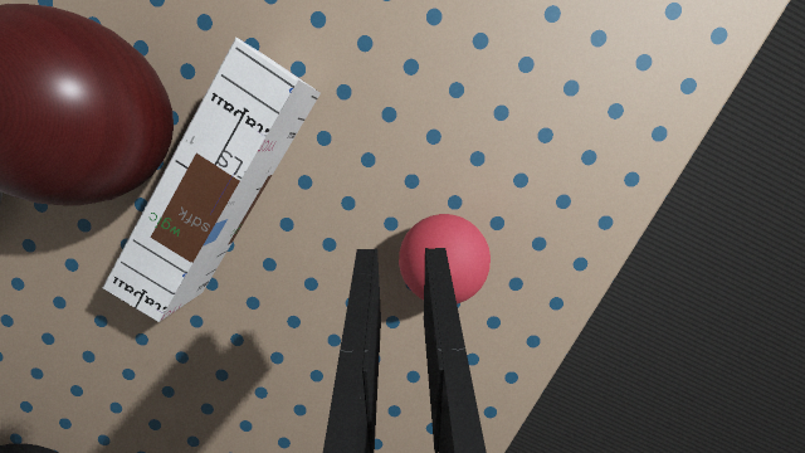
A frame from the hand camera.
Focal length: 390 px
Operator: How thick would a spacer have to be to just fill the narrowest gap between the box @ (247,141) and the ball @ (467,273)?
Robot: roughly 7 cm
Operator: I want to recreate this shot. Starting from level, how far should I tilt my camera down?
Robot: roughly 79 degrees
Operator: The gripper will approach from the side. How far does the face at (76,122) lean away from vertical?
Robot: roughly 40 degrees
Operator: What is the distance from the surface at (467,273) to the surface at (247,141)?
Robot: roughly 10 cm
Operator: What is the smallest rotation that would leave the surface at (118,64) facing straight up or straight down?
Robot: roughly 76 degrees
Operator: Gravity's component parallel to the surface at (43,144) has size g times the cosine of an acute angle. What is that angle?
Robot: roughly 53 degrees
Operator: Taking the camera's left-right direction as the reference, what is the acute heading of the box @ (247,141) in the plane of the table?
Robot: roughly 56 degrees
